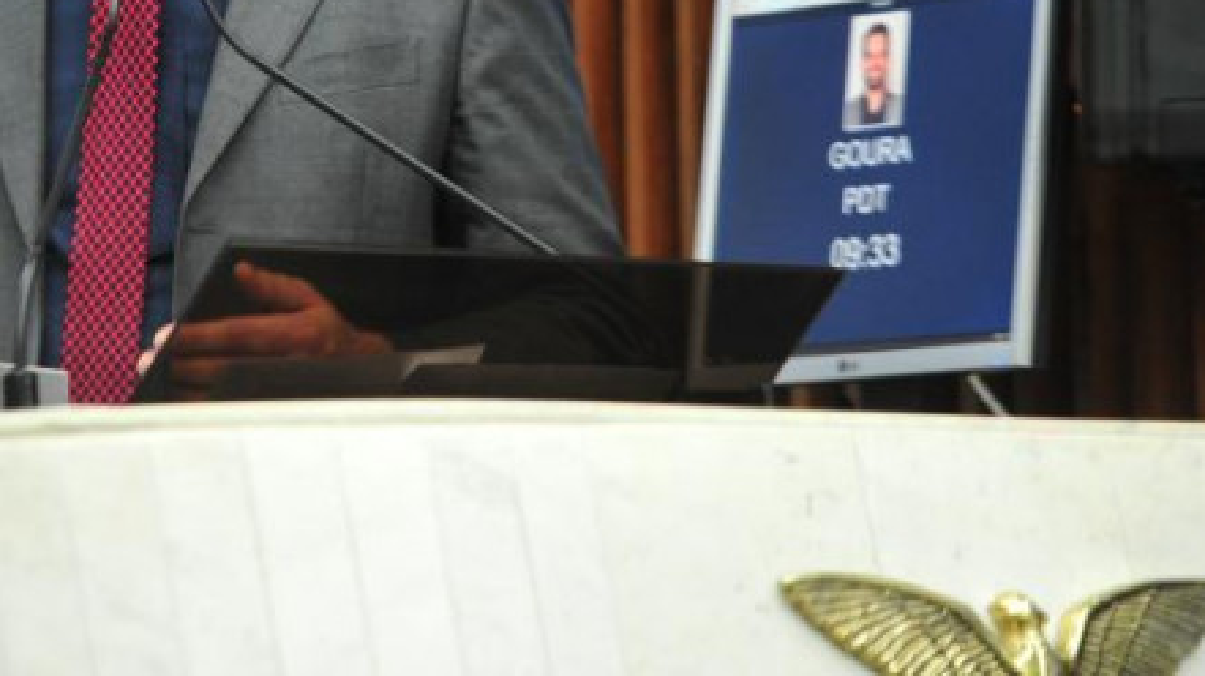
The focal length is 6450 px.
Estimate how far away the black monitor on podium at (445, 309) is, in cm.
334.6
